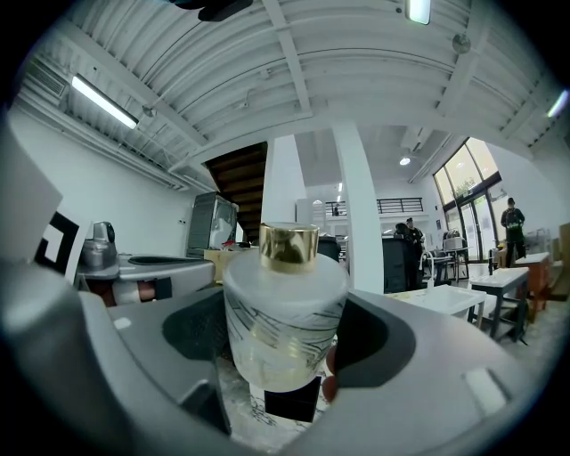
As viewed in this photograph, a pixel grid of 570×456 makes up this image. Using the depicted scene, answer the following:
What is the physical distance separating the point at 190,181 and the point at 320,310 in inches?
132.57

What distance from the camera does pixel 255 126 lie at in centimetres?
148.4

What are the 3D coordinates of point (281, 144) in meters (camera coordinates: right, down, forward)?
(-0.051, -1.234, 1.904)

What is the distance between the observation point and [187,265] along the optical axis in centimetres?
10.2

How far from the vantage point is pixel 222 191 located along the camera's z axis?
8.580ft

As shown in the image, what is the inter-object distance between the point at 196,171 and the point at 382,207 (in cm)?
655.5

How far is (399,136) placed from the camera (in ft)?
10.73

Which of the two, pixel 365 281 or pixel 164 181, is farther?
pixel 164 181

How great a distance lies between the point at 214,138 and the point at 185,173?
1218mm

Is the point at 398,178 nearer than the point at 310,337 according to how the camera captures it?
No

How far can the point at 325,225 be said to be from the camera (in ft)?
7.44

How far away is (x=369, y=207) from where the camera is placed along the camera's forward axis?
2.981ft

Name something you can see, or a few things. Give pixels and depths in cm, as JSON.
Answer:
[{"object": "bottle", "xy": [282, 303], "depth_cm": 5.0}]

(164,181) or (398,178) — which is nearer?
(164,181)

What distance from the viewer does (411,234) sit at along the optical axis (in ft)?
3.80

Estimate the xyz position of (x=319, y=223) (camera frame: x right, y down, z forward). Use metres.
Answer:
(0.589, -0.035, 2.307)

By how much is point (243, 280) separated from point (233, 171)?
2.66 meters

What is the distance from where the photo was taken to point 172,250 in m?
2.69
